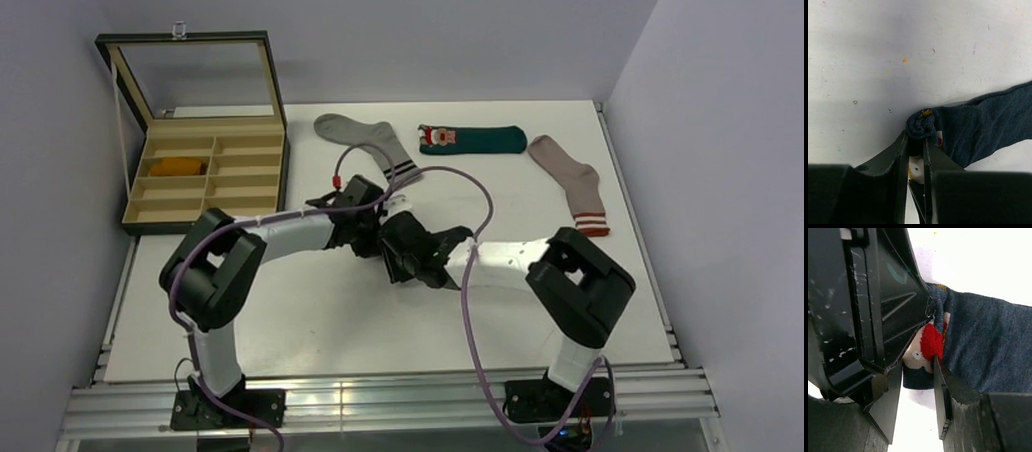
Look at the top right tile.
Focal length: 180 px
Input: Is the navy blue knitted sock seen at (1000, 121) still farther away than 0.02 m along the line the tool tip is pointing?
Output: yep
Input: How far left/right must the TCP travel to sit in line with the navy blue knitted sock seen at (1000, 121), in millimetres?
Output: right: 86 mm
